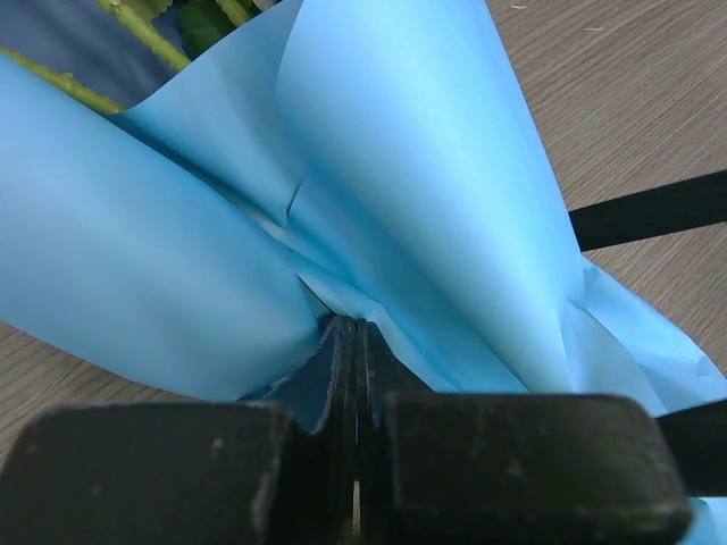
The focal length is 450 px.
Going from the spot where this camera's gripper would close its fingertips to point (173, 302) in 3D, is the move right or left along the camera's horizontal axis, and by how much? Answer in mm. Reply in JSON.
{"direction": "left", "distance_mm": 45}

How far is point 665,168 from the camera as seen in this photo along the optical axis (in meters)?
0.238

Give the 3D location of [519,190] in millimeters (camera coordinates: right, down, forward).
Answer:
(41, -23, 119)

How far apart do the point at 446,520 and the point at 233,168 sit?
0.396 feet

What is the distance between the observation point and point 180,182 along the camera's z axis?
0.117 meters

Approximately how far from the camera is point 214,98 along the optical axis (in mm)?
125

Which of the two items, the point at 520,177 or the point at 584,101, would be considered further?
the point at 584,101

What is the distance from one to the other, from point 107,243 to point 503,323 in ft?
0.340

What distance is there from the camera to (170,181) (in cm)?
11.5

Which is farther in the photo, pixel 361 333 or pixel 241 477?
pixel 361 333

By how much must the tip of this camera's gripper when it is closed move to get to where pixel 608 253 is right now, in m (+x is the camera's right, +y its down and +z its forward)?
(0.124, -0.029, 0.070)

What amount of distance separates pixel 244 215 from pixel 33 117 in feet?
0.178

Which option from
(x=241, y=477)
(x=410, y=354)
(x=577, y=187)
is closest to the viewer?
(x=241, y=477)

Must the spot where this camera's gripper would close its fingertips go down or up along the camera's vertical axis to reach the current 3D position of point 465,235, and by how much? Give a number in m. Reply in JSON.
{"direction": "up", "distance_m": 0.028}

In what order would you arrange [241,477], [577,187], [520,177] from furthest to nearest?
[577,187]
[520,177]
[241,477]

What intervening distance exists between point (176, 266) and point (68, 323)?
0.030 metres

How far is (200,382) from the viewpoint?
0.126m

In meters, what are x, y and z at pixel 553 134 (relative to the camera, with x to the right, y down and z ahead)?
(0.091, -0.067, 0.212)

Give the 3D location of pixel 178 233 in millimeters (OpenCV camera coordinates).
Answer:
(-47, -11, 112)

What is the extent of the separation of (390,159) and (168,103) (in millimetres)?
68

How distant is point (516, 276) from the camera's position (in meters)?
0.119

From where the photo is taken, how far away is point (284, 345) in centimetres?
12.7

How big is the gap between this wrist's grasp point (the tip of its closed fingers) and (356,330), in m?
0.020

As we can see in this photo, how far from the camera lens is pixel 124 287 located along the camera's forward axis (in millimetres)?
108

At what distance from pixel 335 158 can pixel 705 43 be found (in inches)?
10.68

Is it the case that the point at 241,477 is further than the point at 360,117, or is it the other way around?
the point at 360,117

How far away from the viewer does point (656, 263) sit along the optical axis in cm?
23.2
